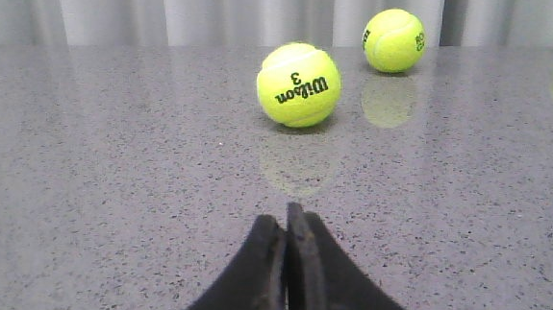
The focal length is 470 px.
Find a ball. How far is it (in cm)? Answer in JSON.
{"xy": [299, 84], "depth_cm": 35.7}
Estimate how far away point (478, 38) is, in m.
0.641
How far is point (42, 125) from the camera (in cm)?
40.7
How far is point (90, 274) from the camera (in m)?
0.233
